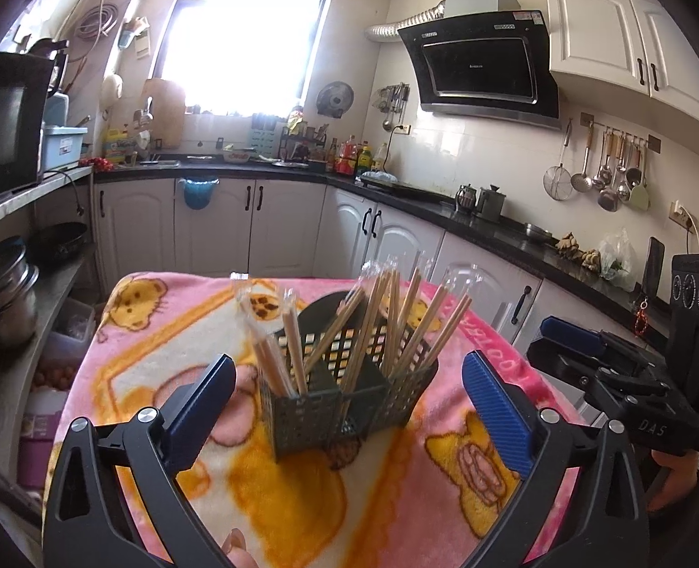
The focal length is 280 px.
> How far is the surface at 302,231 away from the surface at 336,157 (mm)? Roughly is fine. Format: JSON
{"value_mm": 641}
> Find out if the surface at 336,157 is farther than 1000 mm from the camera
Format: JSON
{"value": true}
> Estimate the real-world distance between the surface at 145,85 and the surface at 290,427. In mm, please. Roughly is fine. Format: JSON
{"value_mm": 1952}
